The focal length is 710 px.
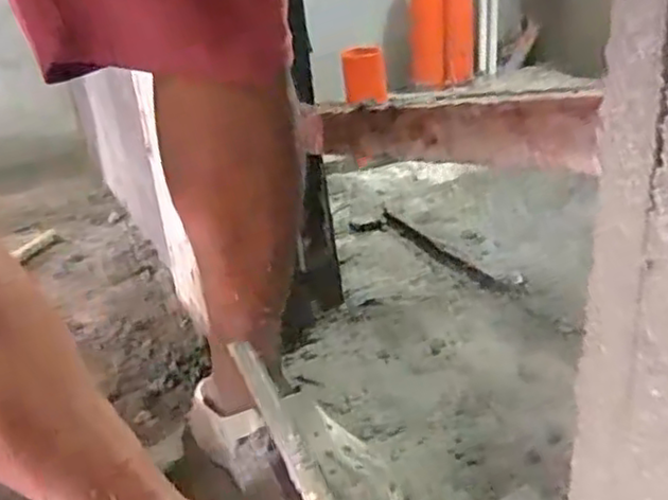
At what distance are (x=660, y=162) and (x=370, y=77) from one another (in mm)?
1258

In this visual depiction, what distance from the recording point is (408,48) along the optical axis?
2003 mm

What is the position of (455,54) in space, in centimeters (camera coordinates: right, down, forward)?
(34.8, -56.1, 202.5)

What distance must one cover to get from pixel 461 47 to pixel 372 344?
1400 mm

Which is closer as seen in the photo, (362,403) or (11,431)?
(11,431)

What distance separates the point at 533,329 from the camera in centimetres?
86.1

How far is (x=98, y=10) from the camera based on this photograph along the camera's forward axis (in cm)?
48.3

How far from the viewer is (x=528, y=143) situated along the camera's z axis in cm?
41.8

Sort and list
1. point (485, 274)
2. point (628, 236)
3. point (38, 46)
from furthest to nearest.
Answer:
point (485, 274), point (38, 46), point (628, 236)

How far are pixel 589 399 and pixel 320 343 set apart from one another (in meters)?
0.630

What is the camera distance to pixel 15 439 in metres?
0.328

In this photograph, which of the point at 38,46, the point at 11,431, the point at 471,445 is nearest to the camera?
the point at 11,431

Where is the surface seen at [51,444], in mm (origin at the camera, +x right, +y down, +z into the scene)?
(-136, 93, 339)

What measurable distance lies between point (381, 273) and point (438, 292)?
4.55 inches

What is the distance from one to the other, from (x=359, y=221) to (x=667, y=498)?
100.4cm

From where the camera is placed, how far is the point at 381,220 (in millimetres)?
1185

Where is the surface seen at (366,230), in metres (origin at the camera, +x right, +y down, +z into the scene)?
(0.054, -0.033, 1.176)

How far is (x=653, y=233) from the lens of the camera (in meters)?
0.211

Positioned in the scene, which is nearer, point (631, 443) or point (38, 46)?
point (631, 443)

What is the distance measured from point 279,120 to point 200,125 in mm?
62

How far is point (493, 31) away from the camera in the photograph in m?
2.108

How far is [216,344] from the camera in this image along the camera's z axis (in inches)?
26.32

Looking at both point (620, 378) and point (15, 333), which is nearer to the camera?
point (620, 378)
